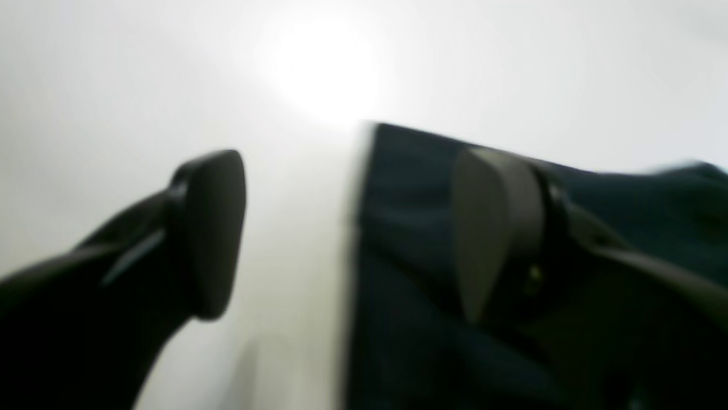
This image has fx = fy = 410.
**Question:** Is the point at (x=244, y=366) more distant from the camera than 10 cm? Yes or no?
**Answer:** yes

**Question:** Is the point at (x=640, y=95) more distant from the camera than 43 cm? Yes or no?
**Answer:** no

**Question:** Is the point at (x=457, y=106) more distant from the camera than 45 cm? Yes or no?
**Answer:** no

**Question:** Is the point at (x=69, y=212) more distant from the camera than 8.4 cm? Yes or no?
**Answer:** yes

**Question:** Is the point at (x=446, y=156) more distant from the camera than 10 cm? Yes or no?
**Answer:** yes

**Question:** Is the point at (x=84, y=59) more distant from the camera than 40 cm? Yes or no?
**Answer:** no

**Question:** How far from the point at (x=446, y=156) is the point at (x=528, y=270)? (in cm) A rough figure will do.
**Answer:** 13 cm

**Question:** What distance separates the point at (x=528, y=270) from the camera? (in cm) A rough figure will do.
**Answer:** 8 cm

